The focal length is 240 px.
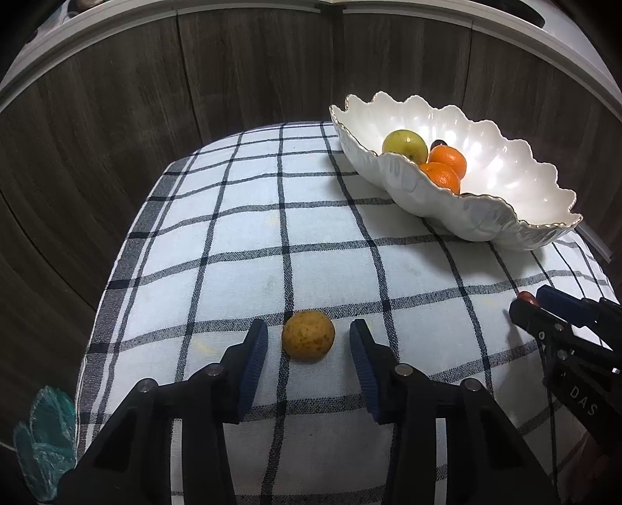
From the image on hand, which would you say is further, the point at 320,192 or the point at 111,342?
the point at 320,192

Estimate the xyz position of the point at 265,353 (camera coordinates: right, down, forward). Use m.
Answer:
(-0.021, 0.045, 0.114)

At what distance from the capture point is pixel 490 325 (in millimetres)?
124

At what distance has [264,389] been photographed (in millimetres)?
110

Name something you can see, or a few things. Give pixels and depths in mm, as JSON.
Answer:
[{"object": "cloth", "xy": [249, 217], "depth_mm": 194}, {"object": "yellow fruit", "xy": [308, 340], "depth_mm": 108}]

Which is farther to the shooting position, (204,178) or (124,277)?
(204,178)

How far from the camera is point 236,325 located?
133 mm

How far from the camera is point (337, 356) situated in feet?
0.40

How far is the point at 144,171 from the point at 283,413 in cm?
45.1

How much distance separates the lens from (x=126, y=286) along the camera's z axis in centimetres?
14.9

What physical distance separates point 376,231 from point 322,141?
18.3cm

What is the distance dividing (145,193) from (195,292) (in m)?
0.36

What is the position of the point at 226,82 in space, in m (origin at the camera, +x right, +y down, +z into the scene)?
(-0.165, -0.371, 0.361)

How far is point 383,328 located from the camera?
0.13 metres

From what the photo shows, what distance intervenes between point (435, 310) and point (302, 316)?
8.7 centimetres

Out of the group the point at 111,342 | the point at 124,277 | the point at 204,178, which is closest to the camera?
the point at 111,342

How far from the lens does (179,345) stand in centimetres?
12.3

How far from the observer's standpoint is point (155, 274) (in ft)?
0.52
